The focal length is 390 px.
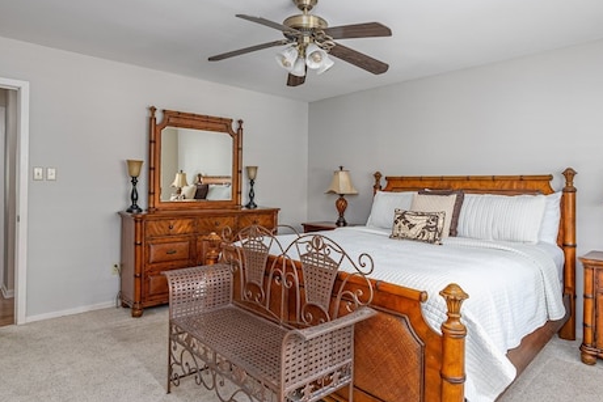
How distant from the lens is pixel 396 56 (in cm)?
350

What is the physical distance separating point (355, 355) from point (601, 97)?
2.86 m

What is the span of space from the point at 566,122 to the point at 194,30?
317cm

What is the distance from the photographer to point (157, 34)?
3.16 m

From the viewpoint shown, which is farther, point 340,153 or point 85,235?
point 340,153

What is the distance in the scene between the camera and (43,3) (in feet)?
8.75

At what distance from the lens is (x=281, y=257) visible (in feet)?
8.09

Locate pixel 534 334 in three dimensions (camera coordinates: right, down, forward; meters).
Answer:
(1.45, 0.83, 2.38)

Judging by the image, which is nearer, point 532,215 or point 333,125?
point 532,215

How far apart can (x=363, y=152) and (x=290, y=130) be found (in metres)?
1.18

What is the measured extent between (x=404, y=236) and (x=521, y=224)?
914mm

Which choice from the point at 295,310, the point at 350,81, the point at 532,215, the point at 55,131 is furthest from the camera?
the point at 350,81

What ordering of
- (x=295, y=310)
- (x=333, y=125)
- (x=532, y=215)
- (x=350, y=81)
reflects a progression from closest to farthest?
(x=295, y=310) → (x=532, y=215) → (x=350, y=81) → (x=333, y=125)

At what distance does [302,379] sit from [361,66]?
6.47 ft

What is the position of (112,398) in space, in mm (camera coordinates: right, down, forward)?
(-1074, 1125, 2358)

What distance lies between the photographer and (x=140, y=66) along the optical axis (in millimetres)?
4069

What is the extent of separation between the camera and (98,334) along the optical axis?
332cm

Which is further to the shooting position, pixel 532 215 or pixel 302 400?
pixel 532 215

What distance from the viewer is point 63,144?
147 inches

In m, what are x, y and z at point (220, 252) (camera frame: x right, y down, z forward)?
(-0.58, 0.37, 2.92)

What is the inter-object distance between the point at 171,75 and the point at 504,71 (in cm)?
343

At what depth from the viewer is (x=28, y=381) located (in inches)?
101

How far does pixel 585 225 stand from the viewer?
3.10 metres
